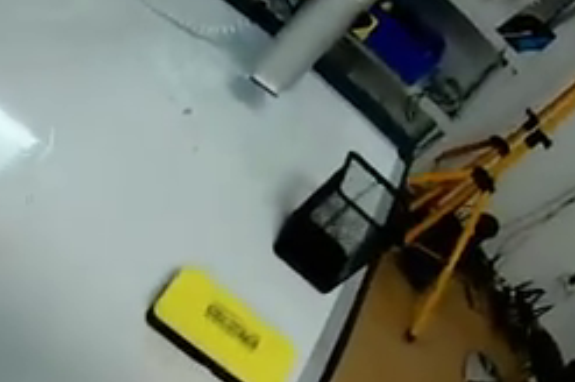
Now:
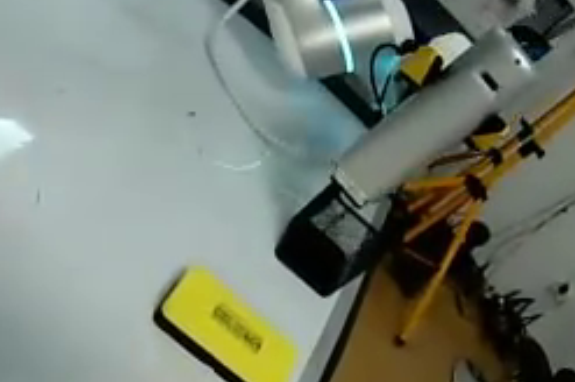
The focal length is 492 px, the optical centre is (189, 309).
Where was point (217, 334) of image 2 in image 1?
[211, 333]
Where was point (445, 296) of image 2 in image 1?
[455, 290]
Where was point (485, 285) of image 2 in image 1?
[495, 277]
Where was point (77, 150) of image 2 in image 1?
[72, 151]
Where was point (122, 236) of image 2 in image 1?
[117, 237]
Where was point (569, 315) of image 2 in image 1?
out of view
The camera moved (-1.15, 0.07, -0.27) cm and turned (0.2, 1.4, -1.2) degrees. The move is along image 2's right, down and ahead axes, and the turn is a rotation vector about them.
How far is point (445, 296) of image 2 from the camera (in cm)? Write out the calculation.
Same point in image 1: (455, 290)
Lens distortion: too large to triangulate
Depth by eye ≈ 222.0 cm
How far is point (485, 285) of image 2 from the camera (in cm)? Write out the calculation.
Same point in image 1: (495, 277)
Lens distortion: too large to triangulate
Depth by eye ≈ 245.0 cm
